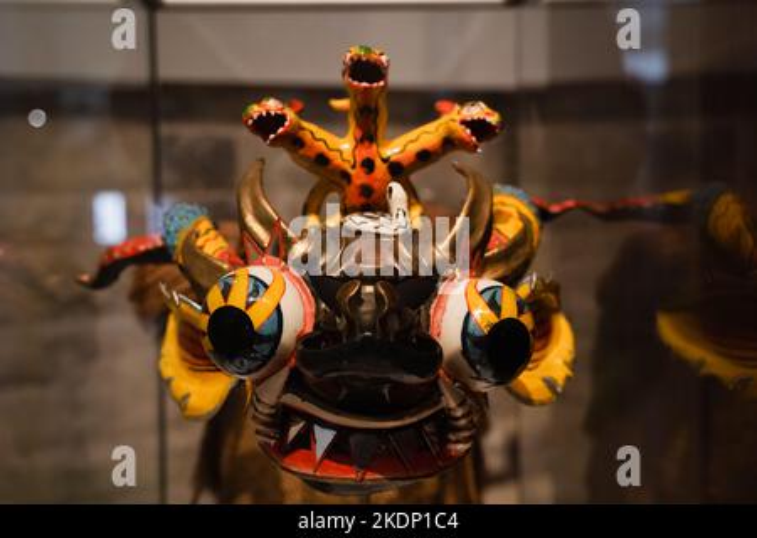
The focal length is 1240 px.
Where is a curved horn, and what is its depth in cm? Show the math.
Location: (471, 209)
Edges: (471, 251), (476, 172)
Span in pixels = √((476 − 471)² + (251 − 172)²) = 79 px
Physical span ≈ 7.2 cm
Depth = focal length × physical span ÷ span in pixels = 1240 × 7.2 ÷ 79 = 113.0 cm
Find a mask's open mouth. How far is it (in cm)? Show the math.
Location: (364, 414)
Edges: (266, 446), (443, 400)
Span in pixels = √((443 − 266)² + (446 − 400)²) = 183 px
Physical span ≈ 15.2 cm
Depth = focal length × physical span ÷ span in pixels = 1240 × 15.2 ÷ 183 = 103.0 cm
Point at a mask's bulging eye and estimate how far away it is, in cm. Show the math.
Location: (481, 332)
Edges: (456, 281), (508, 382)
Span in pixels = √((508 − 456)² + (382 − 281)²) = 114 px
Physical span ≈ 9.2 cm
Depth = focal length × physical span ÷ span in pixels = 1240 × 9.2 ÷ 114 = 100.1 cm
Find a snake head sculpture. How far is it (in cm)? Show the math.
Location: (271, 121)
Edges: (244, 110), (295, 131)
Span in pixels = √((295 − 244)² + (131 − 110)²) = 55 px
Physical span ≈ 4.8 cm
Depth = focal length × physical span ÷ span in pixels = 1240 × 4.8 ÷ 55 = 108.2 cm
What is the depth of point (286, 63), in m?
1.46
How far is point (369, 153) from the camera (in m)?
1.13
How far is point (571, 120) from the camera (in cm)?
150.1
